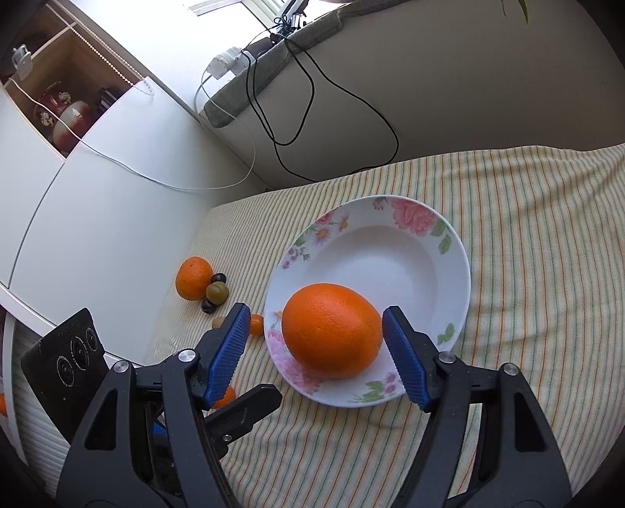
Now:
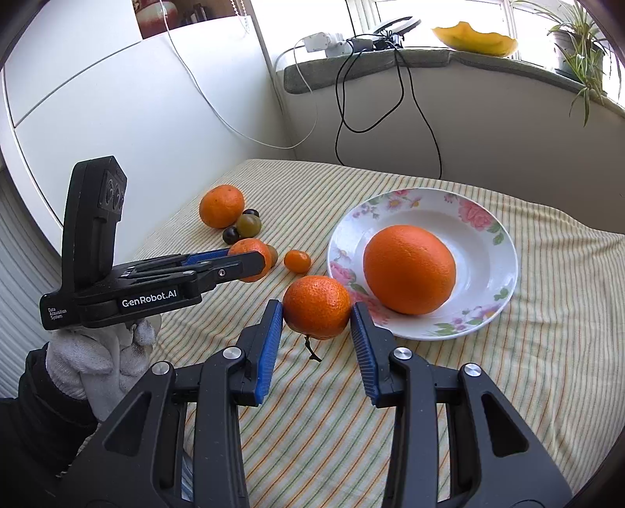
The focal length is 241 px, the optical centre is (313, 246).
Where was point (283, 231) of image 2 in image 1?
[244, 290]
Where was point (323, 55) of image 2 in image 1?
[231, 75]
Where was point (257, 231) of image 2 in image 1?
[227, 295]
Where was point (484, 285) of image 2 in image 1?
[431, 316]
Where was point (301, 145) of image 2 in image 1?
[254, 170]
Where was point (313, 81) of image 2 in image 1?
[232, 108]
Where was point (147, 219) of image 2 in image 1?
[150, 304]
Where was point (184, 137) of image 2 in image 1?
[145, 221]
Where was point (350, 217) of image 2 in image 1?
[281, 269]
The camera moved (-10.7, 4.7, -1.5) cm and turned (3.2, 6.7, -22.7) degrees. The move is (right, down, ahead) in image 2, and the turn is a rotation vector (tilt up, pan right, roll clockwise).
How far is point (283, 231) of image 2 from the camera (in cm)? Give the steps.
In image 1: (244, 290)
Lens distortion: small
With the camera's turn undone = (244, 290) rotated by (-3.2, -6.7, 22.7) degrees = (197, 268)
Parallax in x = 197 − 283 = -86 px
Pixels from centre = 197 − 313 = -116 px
Depth = (focal length × move right − pixels from centre × move ahead) ÷ parallax = (241 × (-10.7) − (-116) × (-1.5)) ÷ (-86) = (-2578.7 − 174) ÷ (-86) = -2752.7 ÷ (-86) = 32.0 cm
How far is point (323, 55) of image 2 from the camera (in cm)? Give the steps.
In image 1: (231, 75)
Lens distortion: too large to triangulate
Depth by eye ≈ 49.2 cm
